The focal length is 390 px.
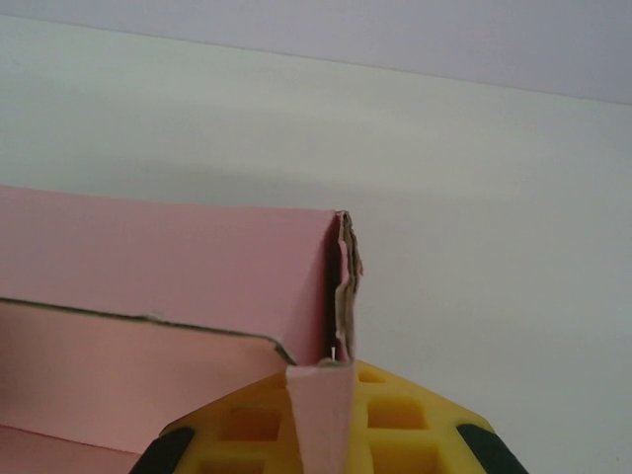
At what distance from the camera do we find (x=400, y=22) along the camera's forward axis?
0.427m

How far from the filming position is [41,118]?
0.387 meters

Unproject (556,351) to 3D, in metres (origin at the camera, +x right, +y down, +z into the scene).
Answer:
(0.187, 0.090, 0.300)

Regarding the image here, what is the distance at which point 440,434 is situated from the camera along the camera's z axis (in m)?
0.061

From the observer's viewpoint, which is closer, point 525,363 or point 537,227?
point 525,363

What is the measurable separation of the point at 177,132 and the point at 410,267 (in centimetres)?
26.7

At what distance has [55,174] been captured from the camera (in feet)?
1.153

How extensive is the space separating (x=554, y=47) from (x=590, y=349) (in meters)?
0.331

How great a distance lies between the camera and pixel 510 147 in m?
0.427

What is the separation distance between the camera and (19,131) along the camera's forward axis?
375 millimetres

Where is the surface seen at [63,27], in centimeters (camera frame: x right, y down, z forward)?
(-31.4, -25.8, 47.1)

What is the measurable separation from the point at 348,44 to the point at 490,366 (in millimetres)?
381

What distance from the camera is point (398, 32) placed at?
1.435ft

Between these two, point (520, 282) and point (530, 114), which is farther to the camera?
point (530, 114)

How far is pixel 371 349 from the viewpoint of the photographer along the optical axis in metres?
0.290

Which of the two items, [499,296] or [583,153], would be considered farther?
[583,153]

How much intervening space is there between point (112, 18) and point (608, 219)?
59.7cm

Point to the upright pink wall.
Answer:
(321, 415)
